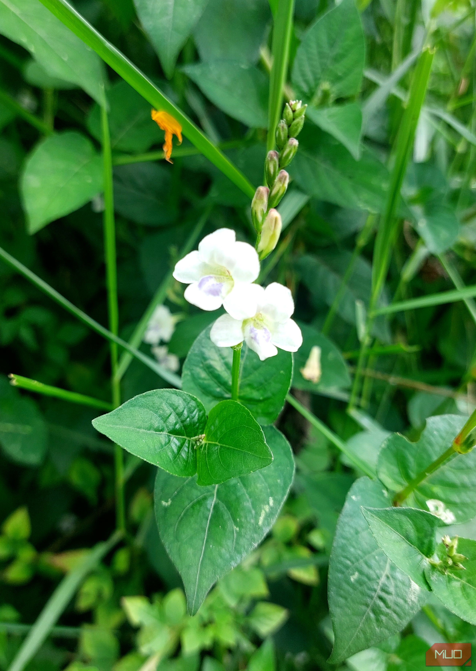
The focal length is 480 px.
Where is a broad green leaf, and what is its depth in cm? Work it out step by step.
Location: (219, 519)
Edges: (174, 563), (290, 451)
Size in the image = √((290 - 174)² + (563 - 451)²) = 161 px
Physical size ≈ 5.2 cm
Distance = focal length · physical size / size in the image = 480 · 5.2 / 161 = 15.5 cm
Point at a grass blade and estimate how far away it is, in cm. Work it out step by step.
Location: (58, 393)
Edges: (8, 376), (113, 408)
Size in the image = √((113 - 8)² + (408 - 376)²) = 110 px
Physical size ≈ 4.6 cm
Distance = focal length · physical size / size in the image = 480 · 4.6 / 110 = 20.1 cm
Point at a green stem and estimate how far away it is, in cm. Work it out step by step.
Location: (111, 301)
Edges: (104, 107), (121, 529)
Size in the image = √((121 - 104)² + (529 - 107)²) = 422 px
Physical size ≈ 20.1 cm
Distance = focal length · physical size / size in the image = 480 · 20.1 / 422 = 22.9 cm
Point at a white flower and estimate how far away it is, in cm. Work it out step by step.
Location: (262, 325)
Edges: (212, 341), (293, 311)
Size in the image = √((293 - 212)² + (341 - 311)²) = 86 px
Physical size ≈ 2.5 cm
Distance = focal length · physical size / size in the image = 480 · 2.5 / 86 = 14.0 cm
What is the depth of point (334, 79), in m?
0.24
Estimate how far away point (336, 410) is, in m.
0.32
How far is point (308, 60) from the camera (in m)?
0.23
